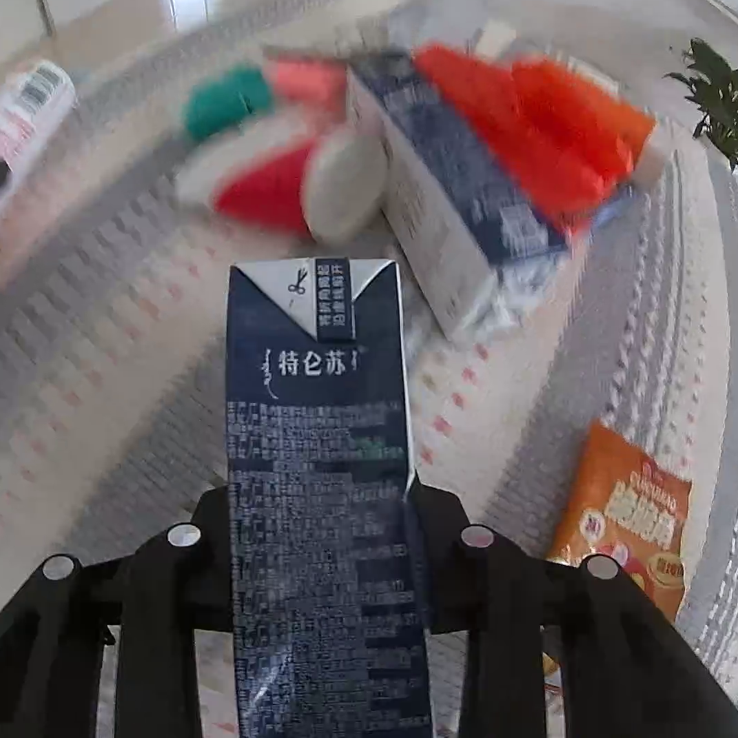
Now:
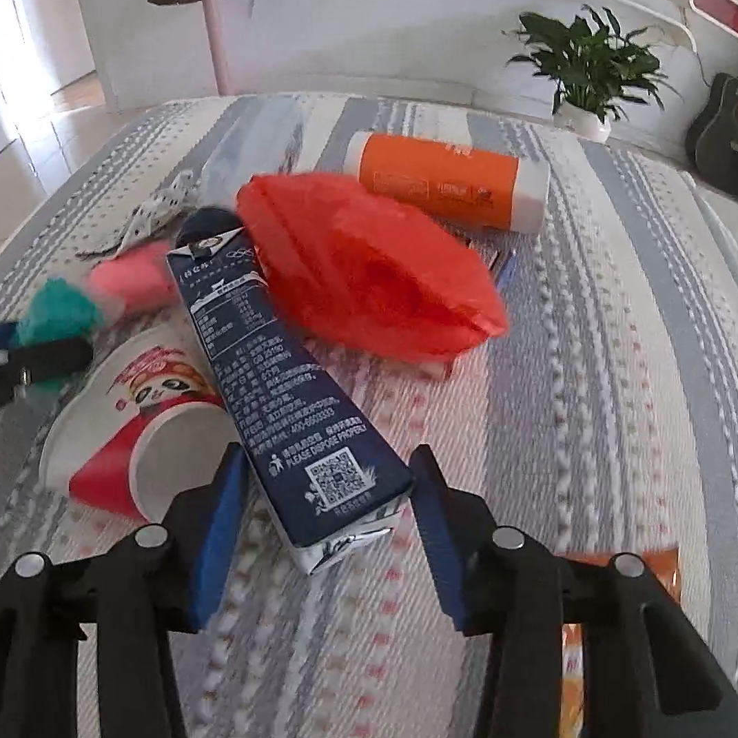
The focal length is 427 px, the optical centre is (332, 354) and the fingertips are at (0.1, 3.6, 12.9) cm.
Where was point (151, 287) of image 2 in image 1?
[320, 93]
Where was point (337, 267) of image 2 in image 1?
[511, 113]
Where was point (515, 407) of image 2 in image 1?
[596, 303]
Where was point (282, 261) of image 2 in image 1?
[464, 95]
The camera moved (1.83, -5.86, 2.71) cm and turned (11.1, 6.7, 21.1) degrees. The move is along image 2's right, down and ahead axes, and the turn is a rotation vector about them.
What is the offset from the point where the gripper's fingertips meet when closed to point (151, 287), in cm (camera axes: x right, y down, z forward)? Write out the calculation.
In image 1: (320, 93)
Lens distortion: too large to triangulate
Depth ≈ 20.7 cm
Right of the camera ≈ -9.5 cm
Down from the camera ≈ -3.5 cm
From the fingertips = (right, down, depth) - fingertips = (-9.5, -3.5, 20.7) - (0.1, 3.6, 12.9) = (-9.6, -7.1, 7.8) cm
Between the fingers? no
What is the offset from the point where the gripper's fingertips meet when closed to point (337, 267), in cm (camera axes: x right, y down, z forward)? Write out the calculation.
In image 1: (511, 113)
Lens distortion: too large to triangulate
Depth ≈ 14.5 cm
Right of the camera = (x - centre x) · depth / focal length = (337 - 332) · 14.5 / 427 = 0.2 cm
Down from the camera = (y - centre y) · depth / focal length = (267 - 354) · 14.5 / 427 = -3.0 cm
From the fingertips = (right, down, depth) - fingertips = (0.2, -3.0, 14.5) - (0.1, 3.6, 12.9) = (0.1, -6.6, 1.6) cm
Between the fingers? no
